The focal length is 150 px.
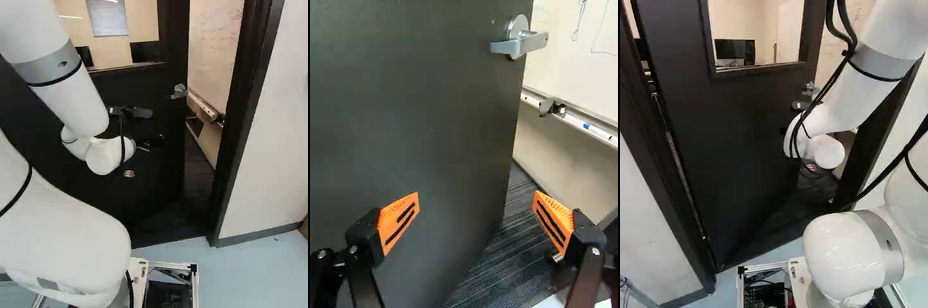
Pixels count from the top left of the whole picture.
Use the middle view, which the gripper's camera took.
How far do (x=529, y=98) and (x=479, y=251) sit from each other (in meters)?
0.967

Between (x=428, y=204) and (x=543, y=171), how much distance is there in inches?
41.97

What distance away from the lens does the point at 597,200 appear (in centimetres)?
81.1

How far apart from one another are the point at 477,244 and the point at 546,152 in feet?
2.612

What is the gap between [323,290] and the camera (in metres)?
0.083

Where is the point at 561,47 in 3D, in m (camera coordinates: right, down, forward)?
(0.452, -0.494, 0.701)

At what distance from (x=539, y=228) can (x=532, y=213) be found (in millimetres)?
112

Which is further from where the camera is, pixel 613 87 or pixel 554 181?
pixel 554 181

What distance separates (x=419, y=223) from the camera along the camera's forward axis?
36.0 centimetres

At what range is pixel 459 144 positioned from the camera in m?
0.362

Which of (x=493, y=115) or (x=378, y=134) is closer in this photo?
(x=378, y=134)

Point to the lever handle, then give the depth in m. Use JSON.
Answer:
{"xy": [518, 43], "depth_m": 0.275}

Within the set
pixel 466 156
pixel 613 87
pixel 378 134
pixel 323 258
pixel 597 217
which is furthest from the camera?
pixel 597 217

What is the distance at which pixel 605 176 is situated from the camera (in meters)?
0.736

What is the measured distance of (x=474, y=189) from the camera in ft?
1.656

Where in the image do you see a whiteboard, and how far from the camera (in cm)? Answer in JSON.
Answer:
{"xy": [601, 58], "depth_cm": 56.0}

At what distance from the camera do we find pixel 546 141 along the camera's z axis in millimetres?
1071

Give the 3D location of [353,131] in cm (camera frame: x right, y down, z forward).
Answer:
(-14.1, -2.8, 20.3)

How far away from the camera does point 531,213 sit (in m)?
1.080
